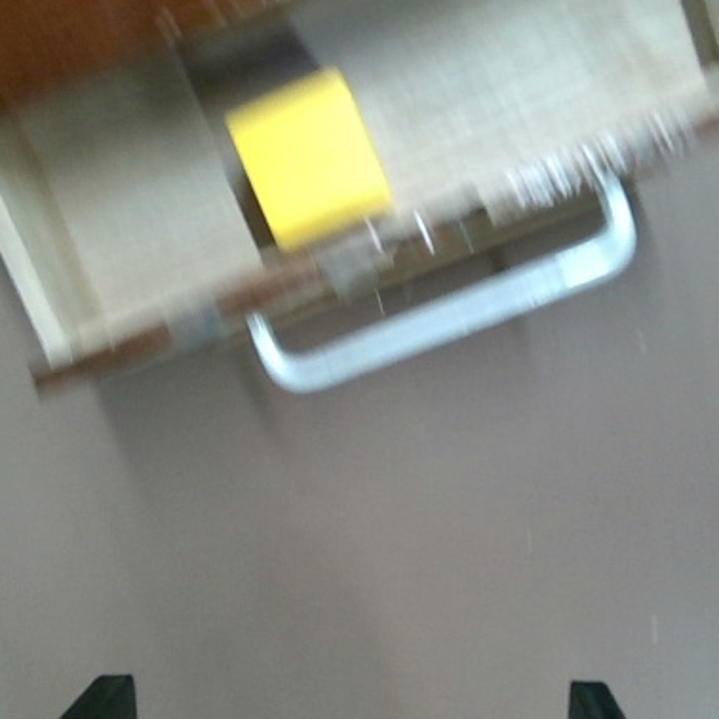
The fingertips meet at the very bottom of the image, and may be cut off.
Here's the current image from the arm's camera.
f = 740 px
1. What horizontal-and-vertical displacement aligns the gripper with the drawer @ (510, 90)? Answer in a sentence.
The sideways and vertical offset from the gripper's axis to the drawer @ (510, 90) is 5.8 cm to the right and 19.2 cm up.
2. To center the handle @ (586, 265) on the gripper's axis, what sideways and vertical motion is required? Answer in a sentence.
Aligning the claw with the handle @ (586, 265) in the end effector's frame takes 10.2 cm to the right and 11.8 cm up.
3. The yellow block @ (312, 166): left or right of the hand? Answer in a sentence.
In the photo, the yellow block @ (312, 166) is found to the left of the gripper.
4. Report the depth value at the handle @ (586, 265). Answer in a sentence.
The depth of the handle @ (586, 265) is 36.9 cm.
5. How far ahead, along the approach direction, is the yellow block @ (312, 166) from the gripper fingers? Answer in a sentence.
Along where the gripper points, the separation between its tips and the yellow block @ (312, 166) is 13.6 cm.
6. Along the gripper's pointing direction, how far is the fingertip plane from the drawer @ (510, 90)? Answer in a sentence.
The axial distance from the jaws to the drawer @ (510, 90) is 18.7 cm.
